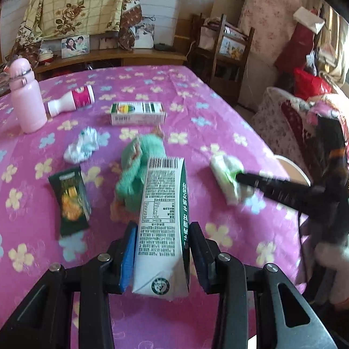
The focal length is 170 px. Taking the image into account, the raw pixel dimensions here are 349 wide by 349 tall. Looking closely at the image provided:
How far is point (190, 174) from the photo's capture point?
250 millimetres

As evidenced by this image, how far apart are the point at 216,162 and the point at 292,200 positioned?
0.138m

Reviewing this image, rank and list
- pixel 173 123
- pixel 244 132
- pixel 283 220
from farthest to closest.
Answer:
pixel 244 132 → pixel 173 123 → pixel 283 220

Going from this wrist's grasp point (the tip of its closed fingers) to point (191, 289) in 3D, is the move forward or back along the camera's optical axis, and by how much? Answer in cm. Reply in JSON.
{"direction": "forward", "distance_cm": 1.9}

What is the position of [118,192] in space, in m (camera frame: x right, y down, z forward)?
(-0.059, 0.019, 0.166)

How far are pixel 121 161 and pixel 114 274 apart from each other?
15.6cm

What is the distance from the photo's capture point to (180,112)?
1.203 ft

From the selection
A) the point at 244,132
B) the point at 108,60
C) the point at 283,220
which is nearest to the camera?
the point at 283,220

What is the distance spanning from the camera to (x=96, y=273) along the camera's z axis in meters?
0.058

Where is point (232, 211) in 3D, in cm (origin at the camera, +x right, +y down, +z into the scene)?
(8.3, 5.2, 22.1)

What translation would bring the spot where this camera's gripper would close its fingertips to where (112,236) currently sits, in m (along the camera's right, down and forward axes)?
(-0.060, 0.027, 0.040)

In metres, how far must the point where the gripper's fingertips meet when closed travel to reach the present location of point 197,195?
0.110

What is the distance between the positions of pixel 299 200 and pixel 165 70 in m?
0.685

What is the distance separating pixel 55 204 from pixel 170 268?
179 mm

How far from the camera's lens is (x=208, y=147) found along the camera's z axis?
301 mm

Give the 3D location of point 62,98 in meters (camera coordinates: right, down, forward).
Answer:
(-0.244, -0.176, 0.275)

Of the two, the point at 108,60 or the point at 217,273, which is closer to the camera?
the point at 217,273

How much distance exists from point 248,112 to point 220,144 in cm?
152.0

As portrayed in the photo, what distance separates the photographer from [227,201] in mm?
227

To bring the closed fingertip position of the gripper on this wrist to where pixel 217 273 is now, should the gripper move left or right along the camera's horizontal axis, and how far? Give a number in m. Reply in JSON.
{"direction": "right", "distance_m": 0.032}

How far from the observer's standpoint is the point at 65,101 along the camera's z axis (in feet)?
0.910

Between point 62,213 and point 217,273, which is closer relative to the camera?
point 217,273

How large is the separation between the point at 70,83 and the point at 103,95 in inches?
8.08

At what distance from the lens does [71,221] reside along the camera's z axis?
15.3 cm

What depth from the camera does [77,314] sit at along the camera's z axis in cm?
10.1

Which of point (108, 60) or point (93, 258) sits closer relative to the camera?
point (93, 258)

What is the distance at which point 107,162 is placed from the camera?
0.233 m
